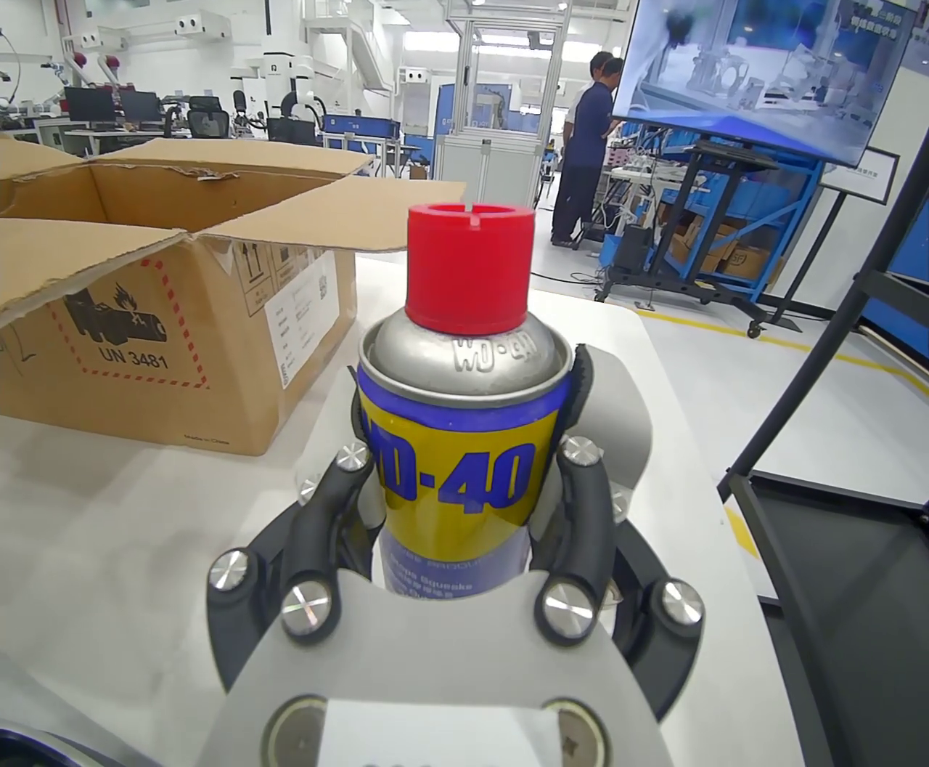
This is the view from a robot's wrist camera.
Prompt: Find the real distance, not the image one, between the box at (178,286) and the spray can at (462,382). [millimeters] Digits only.
Response: 177

Prompt: Work out how far the red cap at (469,259) is from the camera's viewpoint. [millimeters] Digits only.
Response: 81

Prompt: How do the spray can and the box at (178,286) compare, which is closer to the camera?
Response: spray can

Prompt: gripper aperture needed for the red cap at (469,259)? [millimeters] Digits only.
Response: 31

